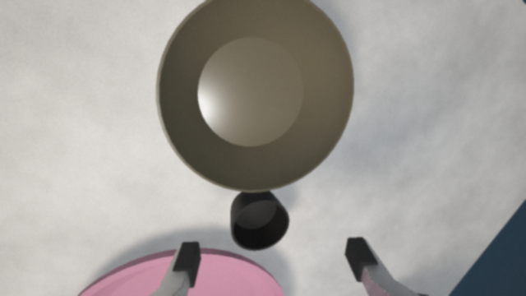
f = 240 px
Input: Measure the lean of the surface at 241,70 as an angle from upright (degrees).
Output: 90 degrees
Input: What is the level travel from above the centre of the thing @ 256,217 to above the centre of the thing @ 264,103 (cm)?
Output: 8cm
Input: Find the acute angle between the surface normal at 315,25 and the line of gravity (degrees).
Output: 59 degrees
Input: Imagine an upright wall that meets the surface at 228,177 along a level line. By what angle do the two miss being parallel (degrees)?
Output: 30 degrees
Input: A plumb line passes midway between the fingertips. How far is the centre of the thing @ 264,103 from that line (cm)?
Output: 7cm
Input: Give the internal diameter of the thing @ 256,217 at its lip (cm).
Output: 4cm
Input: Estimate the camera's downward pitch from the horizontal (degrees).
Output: 65 degrees
